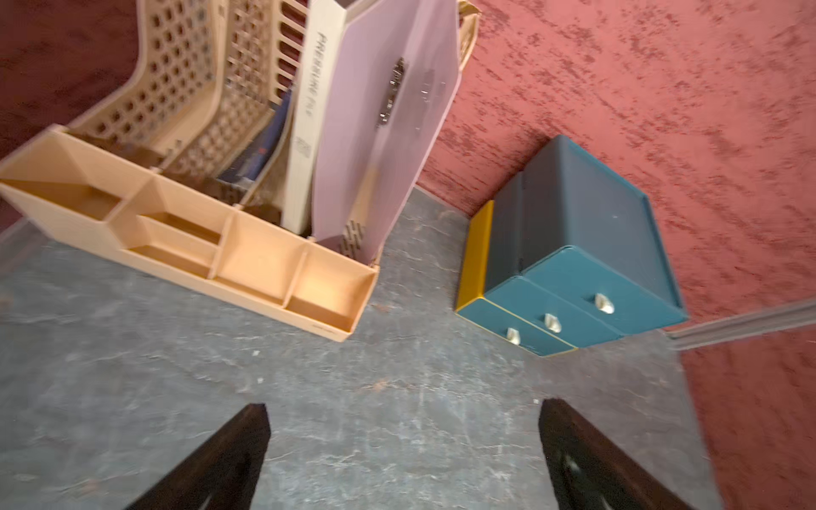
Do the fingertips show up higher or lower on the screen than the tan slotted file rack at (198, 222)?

lower

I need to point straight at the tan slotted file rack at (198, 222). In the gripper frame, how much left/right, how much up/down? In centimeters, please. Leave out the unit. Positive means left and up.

23.5, -3.0

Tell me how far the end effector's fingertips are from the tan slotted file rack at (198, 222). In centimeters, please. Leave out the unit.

34.0

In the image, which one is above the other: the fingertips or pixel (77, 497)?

the fingertips

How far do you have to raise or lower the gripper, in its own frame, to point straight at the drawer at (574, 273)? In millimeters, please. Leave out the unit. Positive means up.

-76

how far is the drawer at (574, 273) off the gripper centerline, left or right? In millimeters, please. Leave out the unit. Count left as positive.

-192

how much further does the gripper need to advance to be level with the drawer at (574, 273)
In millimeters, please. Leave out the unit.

215

